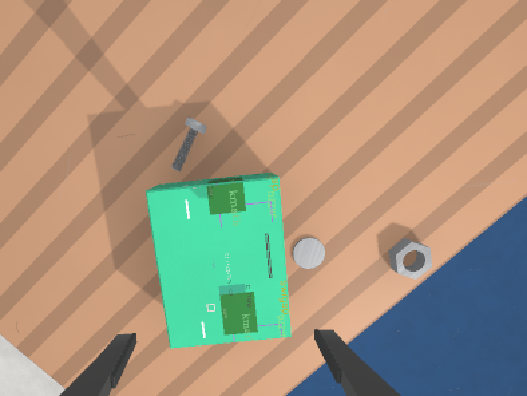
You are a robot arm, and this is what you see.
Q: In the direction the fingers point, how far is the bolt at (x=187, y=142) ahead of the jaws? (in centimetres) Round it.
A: It's 8 cm.
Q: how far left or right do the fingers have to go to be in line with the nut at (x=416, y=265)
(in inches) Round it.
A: Estimate: 4 in right.
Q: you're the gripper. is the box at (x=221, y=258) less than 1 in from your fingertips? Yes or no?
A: No
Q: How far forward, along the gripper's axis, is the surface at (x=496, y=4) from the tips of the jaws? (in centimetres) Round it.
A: Still 8 cm.
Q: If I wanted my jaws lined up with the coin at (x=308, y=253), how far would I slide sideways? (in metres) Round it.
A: Close to 0.05 m right.
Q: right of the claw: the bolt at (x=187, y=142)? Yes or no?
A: No
